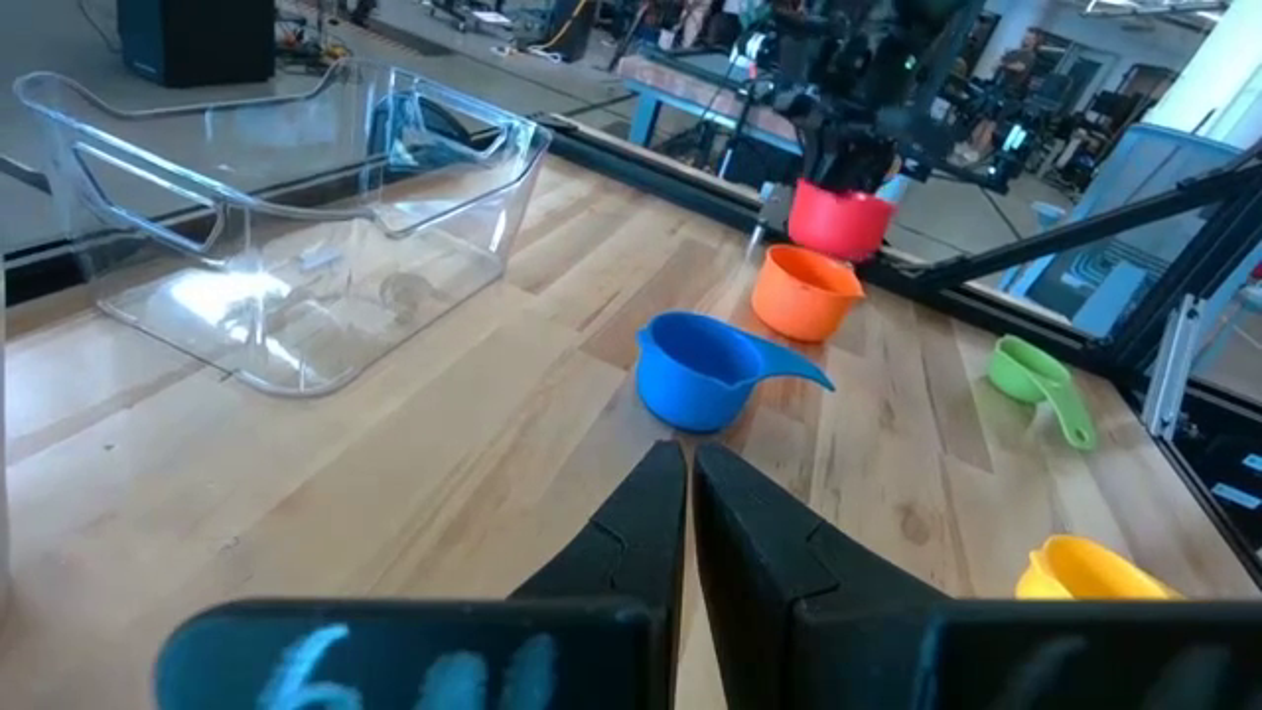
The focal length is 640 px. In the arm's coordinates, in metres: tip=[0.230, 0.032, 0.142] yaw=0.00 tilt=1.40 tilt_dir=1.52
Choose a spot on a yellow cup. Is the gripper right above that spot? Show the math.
Yellow cup: pixel (1075, 570)
Where the gripper would land: below the picture
Offset right in the picture ~ 0.274 m
Offset up in the picture ~ 0.152 m
Picture right, in the arm's axes = (cos(yaw), sin(yaw)) = (cos(0.00), sin(0.00)) = (1.000, 0.000)
Picture up, in the arm's axes = (-sin(yaw), cos(yaw)) = (0.000, 1.000)
Move = offset right * picture right + offset up * picture up = 0.274 * (1.000, 0.000) + 0.152 * (0.000, 1.000) = (0.274, 0.152) m
New position = tip + move = (0.230, 0.032) + (0.274, 0.152) = (0.504, 0.184) m
Length of the move = sqrt(0.274**2 + 0.152**2) = 0.313 m
Lined up (within 0.02 m)? 0.313 >= 0.02, so no
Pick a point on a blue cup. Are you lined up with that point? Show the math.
Blue cup: pixel (695, 407)
Where the gripper would land: below the picture
Offset right in the picture ~ 0.064 m
Offset up in the picture ~ 0.225 m
Picture right, in the arm's axes = (cos(yaw), sin(yaw)) = (cos(0.00), sin(0.00)) = (1.000, 0.000)
Picture up, in the arm's axes = (-sin(yaw), cos(yaw)) = (0.000, 1.000)
Move = offset right * picture right + offset up * picture up = 0.064 * (1.000, 0.000) + 0.225 * (0.000, 1.000) = (0.064, 0.225) m
New position = tip + move = (0.230, 0.032) + (0.064, 0.225) = (0.294, 0.257) m
Length of the move = sqrt(0.064**2 + 0.225**2) = 0.234 m
Lined up (within 0.02 m)? 0.234 >= 0.02, so no
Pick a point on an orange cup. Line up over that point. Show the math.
Orange cup: pixel (809, 288)
Where the gripper would land: below the picture
Offset right in the picture ~ 0.159 m
Offset up in the picture ~ 0.378 m
Picture right, in the arm's axes = (cos(yaw), sin(yaw)) = (cos(0.00), sin(0.00)) = (1.000, 0.000)
Picture up, in the arm's axes = (-sin(yaw), cos(yaw)) = (0.000, 1.000)
Move = offset right * picture right + offset up * picture up = 0.159 * (1.000, 0.000) + 0.378 * (0.000, 1.000) = (0.159, 0.378) m
New position = tip + move = (0.230, 0.032) + (0.159, 0.378) = (0.389, 0.410) m
Length of the move = sqrt(0.159**2 + 0.378**2) = 0.410 m
Already lined up (within 0.02 m)? 0.410 >= 0.02, so no
